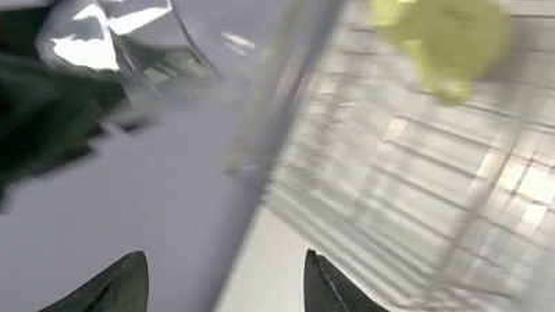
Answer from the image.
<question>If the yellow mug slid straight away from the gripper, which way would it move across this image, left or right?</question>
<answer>Right</answer>
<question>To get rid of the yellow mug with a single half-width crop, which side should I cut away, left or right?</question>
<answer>Right</answer>
